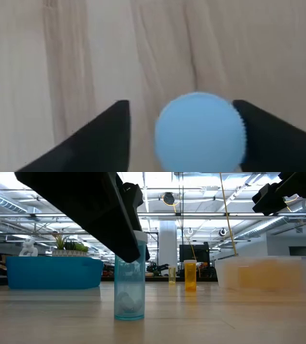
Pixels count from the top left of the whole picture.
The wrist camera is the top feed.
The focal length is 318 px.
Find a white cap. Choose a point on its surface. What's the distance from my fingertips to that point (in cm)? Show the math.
Where the fingertips would meet: pixel (183, 116), depth: about 11.0 cm
White cap: pixel (198, 138), depth: about 8.4 cm
Forward = object depth - fingertip depth = 8.4 - 11.0 = -2.6 cm
Right of the fingertips: about 0.2 cm
Down from the fingertips: about 0.1 cm
Distance = sqrt(forward^2 + right^2 + down^2) = sqrt((-2.6)^2 + 0.2^2 + 0.1^2) = 2.6 cm
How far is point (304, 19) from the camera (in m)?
0.145
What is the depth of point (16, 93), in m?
0.154
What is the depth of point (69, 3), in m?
0.159
